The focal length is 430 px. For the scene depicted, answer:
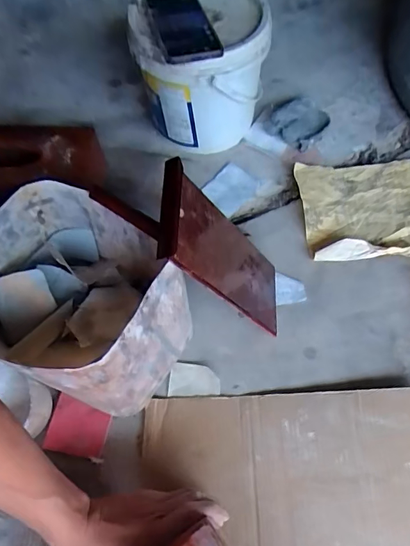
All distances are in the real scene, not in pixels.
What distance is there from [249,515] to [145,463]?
14.0 cm

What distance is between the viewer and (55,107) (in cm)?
82.4

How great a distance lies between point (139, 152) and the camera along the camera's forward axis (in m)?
0.750

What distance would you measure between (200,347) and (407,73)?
1.827ft

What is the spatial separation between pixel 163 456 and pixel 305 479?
0.580 ft

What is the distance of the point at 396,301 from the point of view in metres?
0.603

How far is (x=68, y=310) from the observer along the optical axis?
1.639 feet

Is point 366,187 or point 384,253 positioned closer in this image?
point 384,253

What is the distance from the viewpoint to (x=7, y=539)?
427 millimetres

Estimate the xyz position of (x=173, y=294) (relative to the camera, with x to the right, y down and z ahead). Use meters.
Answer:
(-0.033, 0.023, 0.446)

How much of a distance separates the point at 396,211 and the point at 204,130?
337mm

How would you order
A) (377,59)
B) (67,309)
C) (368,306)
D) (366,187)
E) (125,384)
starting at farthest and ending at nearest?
(377,59) → (366,187) → (368,306) → (67,309) → (125,384)

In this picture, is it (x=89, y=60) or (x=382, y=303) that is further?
(x=89, y=60)

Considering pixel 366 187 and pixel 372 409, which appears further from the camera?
pixel 366 187

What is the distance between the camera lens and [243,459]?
505 millimetres

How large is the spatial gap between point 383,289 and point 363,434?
0.214 metres

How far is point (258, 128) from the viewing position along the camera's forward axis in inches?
29.59

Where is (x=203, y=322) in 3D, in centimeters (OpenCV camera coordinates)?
(-0.2, 7.3, 62.1)

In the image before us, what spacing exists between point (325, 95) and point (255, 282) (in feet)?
1.410

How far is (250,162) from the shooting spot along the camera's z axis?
2.382 feet

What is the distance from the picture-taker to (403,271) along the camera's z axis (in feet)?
2.064

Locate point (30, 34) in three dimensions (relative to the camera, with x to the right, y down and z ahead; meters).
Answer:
(-0.353, -0.481, 0.935)

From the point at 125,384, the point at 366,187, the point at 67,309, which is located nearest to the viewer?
the point at 125,384
